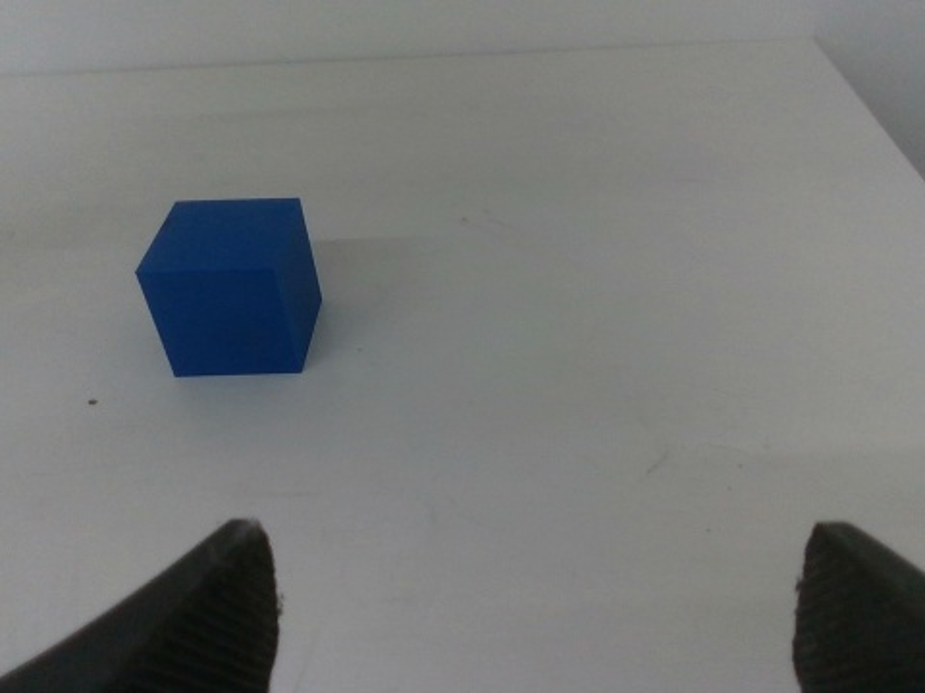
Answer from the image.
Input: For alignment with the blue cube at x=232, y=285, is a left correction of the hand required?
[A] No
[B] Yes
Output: [B] Yes
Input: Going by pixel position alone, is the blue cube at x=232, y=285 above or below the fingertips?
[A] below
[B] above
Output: [B] above
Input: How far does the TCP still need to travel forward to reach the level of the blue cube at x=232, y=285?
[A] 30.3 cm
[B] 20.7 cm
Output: [B] 20.7 cm
